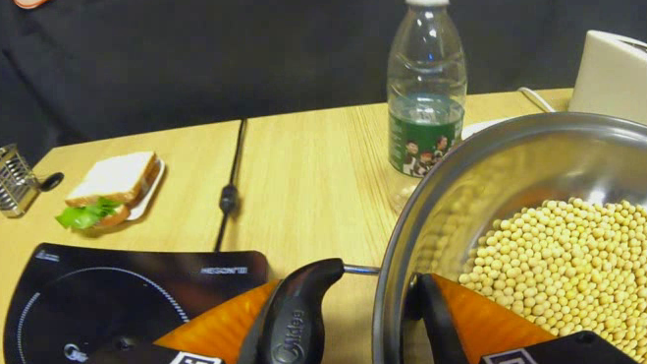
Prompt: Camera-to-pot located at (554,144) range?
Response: Approximately 176 mm

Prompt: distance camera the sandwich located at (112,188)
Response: Approximately 320 mm

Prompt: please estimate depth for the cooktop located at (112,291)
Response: Approximately 189 mm

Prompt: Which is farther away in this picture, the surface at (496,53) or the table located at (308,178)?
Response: The surface at (496,53)

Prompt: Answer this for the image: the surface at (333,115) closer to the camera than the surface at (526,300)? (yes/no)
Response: No

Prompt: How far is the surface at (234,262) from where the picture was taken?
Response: Approximately 218 mm

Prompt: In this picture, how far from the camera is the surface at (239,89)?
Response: Approximately 534 mm

